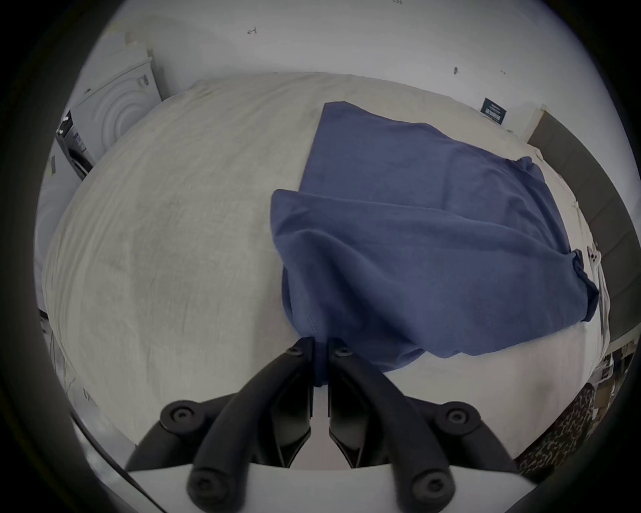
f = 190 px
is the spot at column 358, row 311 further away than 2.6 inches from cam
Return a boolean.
true

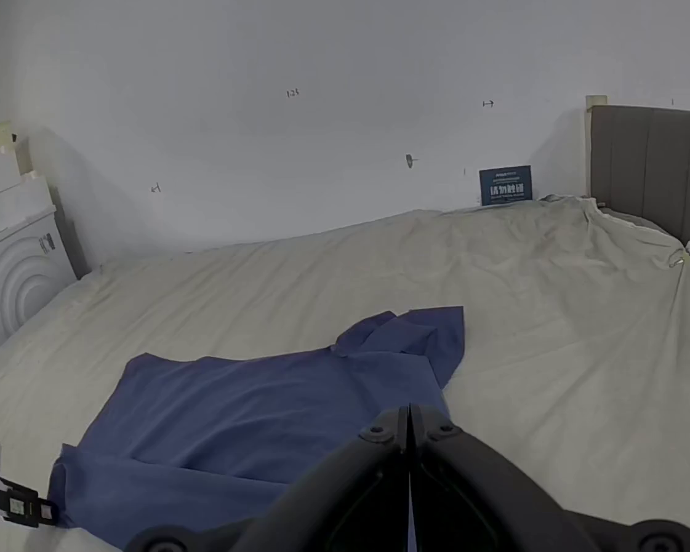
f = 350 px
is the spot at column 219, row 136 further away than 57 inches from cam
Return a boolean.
false

